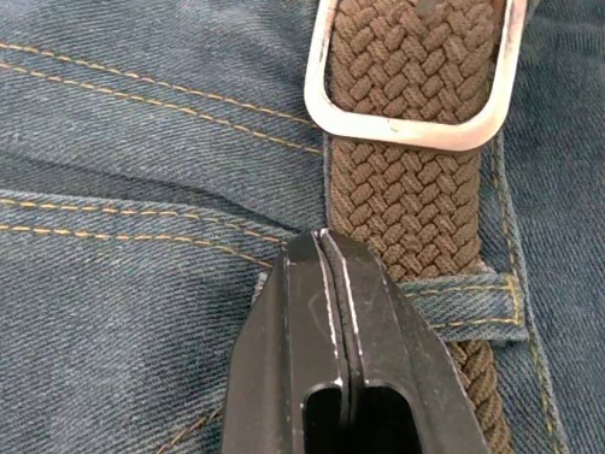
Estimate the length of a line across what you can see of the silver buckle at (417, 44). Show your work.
True size ≈ 4.2 cm
Endpoints: (314, 31), (517, 58)
Size in the image = √((517 - 314)² + (58 - 31)²) = 205 px
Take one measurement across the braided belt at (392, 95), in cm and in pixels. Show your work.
True size ≈ 4.0 cm
Endpoints: (307, 82), (506, 113)
Size in the image = √((506 - 307)² + (113 - 82)²) = 201 px
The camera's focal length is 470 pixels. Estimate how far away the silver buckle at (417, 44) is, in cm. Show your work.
Depth = focal length × true size / size in the image = 470 × 4.2 / 205 = 9.6 cm
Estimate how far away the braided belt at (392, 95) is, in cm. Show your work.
Depth = focal length × true size / size in the image = 470 × 4.0 / 201 = 9.4 cm
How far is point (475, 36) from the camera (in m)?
0.092
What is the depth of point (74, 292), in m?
0.091
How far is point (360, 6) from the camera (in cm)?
9.9
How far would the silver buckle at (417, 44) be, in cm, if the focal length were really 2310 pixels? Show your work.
Depth = focal length × true size / size in the image = 2310 × 4.2 / 205 = 47.3 cm
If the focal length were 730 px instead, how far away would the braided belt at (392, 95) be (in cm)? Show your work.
Depth = focal length × true size / size in the image = 730 × 4.0 / 201 = 14.5 cm
